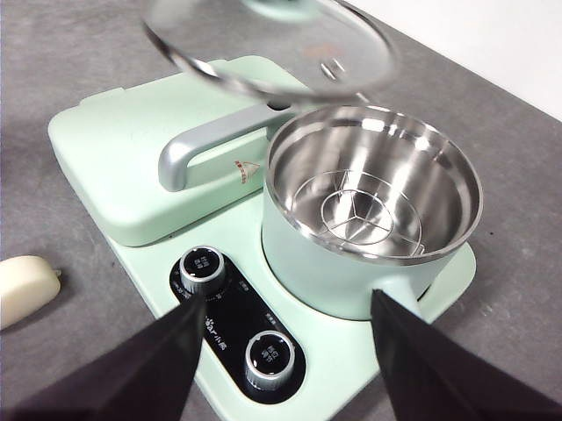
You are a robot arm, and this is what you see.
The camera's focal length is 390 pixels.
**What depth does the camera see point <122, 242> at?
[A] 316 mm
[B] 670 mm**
A

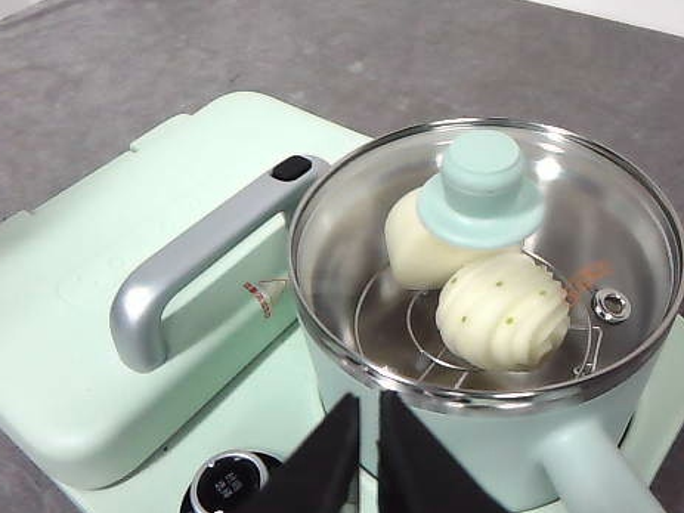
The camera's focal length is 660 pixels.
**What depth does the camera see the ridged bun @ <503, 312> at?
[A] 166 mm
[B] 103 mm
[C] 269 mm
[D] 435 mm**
C

